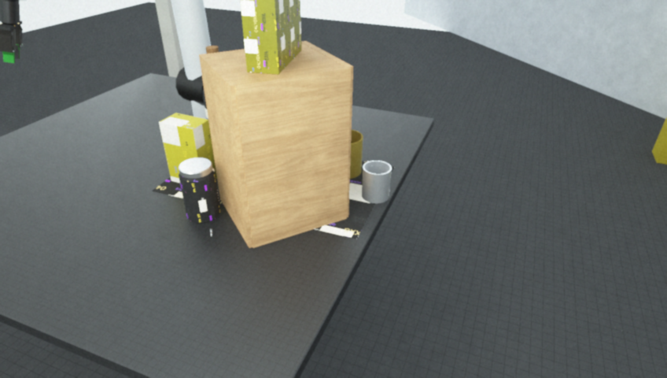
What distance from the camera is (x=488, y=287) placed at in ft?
5.594

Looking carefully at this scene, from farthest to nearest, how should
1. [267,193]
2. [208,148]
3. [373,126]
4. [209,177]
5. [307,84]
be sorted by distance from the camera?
[373,126]
[208,148]
[209,177]
[267,193]
[307,84]

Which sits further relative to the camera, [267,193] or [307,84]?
[267,193]

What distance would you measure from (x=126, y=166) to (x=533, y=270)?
150.4cm

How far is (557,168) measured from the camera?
8.139 feet

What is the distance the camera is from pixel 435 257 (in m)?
1.850

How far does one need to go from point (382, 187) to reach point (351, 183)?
0.385 ft

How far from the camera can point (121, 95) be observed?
1.663 m

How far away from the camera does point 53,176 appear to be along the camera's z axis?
1.174 m

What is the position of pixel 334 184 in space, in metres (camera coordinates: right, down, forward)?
(0.002, -0.009, 0.962)

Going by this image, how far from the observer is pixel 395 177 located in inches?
46.66

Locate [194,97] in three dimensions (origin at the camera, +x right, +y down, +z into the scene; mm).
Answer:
(-405, -267, 1330)

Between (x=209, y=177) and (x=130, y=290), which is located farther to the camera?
(x=209, y=177)

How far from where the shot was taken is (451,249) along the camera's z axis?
1.893 m

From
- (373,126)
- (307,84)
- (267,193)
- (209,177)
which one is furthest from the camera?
(373,126)

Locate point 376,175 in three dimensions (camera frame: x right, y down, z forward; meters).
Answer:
(0.098, -0.031, 1.039)

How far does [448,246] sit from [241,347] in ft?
4.391

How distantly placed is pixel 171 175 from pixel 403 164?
0.607 meters

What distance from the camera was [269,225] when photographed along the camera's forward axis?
0.930m

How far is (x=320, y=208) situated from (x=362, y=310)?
750 mm

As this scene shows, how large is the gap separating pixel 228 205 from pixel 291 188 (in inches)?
7.53

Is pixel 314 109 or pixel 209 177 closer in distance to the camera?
pixel 314 109

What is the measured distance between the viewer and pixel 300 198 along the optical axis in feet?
3.065
